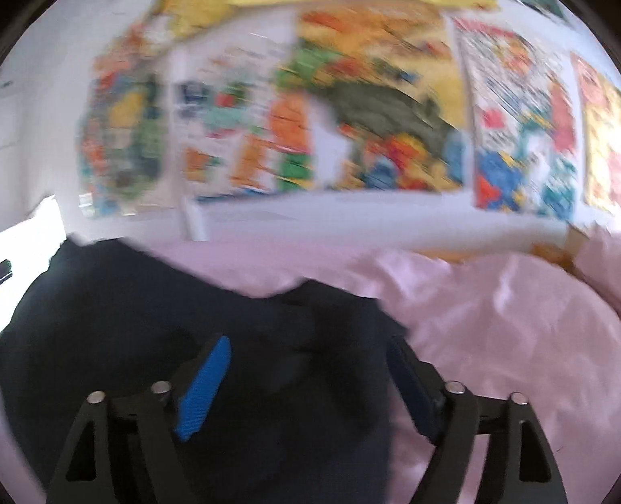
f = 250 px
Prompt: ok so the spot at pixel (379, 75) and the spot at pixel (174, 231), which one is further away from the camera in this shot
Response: The spot at pixel (174, 231).

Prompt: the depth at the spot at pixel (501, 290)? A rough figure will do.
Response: About 8 inches.

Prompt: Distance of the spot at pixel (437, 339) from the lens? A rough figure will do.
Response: About 8 inches.

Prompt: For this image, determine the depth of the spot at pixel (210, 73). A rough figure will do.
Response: About 14 inches.

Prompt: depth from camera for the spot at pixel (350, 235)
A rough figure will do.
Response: About 17 inches.

